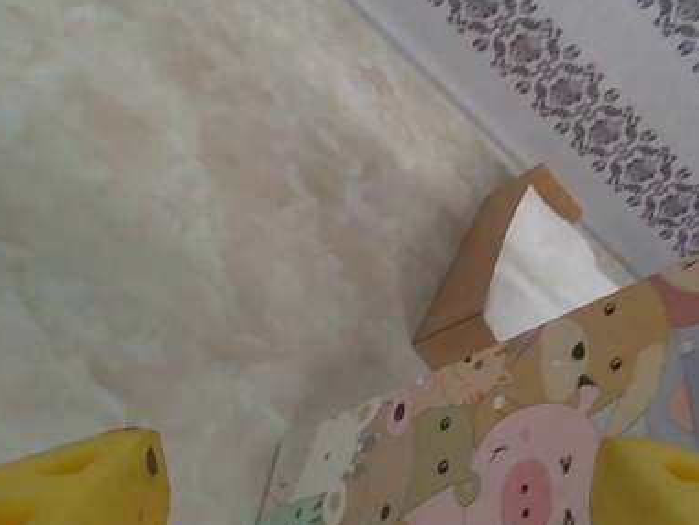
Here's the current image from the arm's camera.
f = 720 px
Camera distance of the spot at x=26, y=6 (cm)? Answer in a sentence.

I'd estimate 38.0 cm.

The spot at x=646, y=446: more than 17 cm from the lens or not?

No

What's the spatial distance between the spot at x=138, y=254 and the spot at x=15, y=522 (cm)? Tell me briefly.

Estimated: 30.1 cm.

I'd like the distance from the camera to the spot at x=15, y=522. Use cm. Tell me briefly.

Around 7.4 cm.

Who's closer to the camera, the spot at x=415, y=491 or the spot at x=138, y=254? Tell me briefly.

Looks like the spot at x=415, y=491.

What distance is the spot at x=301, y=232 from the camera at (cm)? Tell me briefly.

Somewhere near 45.0 cm.

